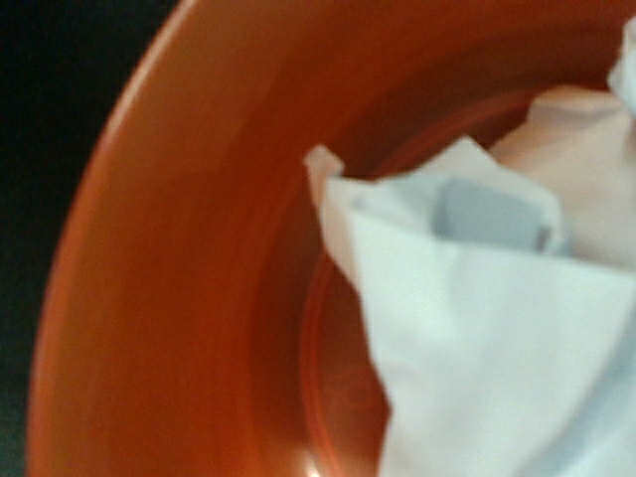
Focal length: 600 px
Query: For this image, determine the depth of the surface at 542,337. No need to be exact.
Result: Roughly 4 centimeters
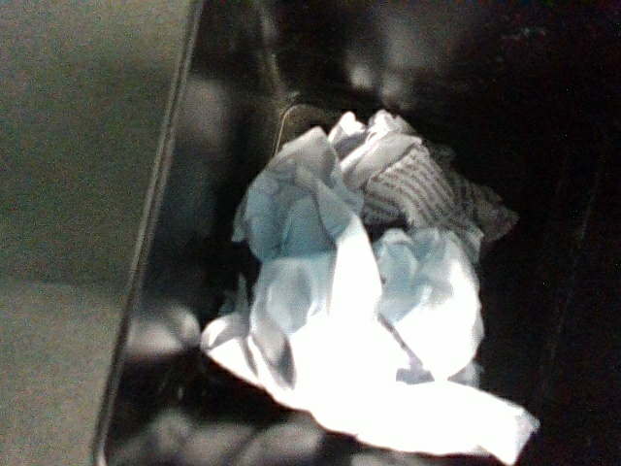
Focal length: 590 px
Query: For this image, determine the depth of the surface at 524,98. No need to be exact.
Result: Roughly 16 centimeters
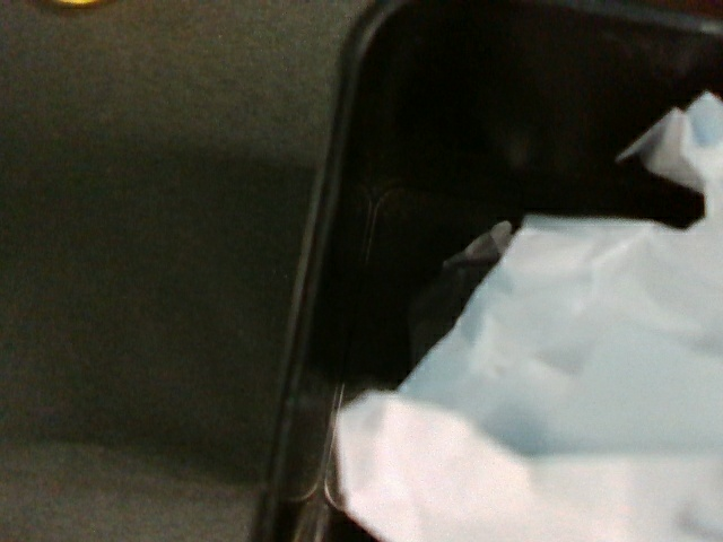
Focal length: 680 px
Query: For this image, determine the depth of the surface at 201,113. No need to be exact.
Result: Roughly 19 centimeters
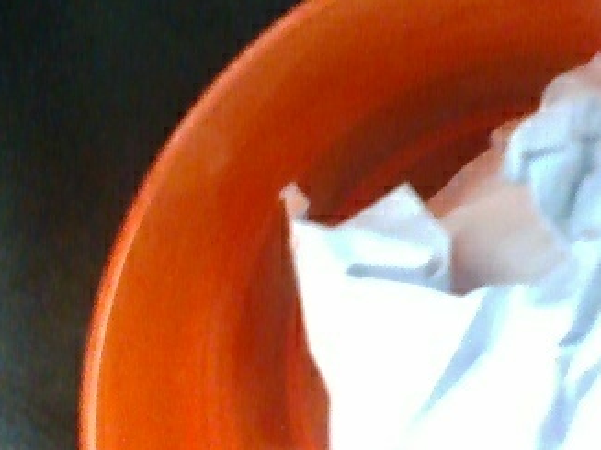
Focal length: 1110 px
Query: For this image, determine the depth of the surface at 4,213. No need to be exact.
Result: Roughly 18 centimeters
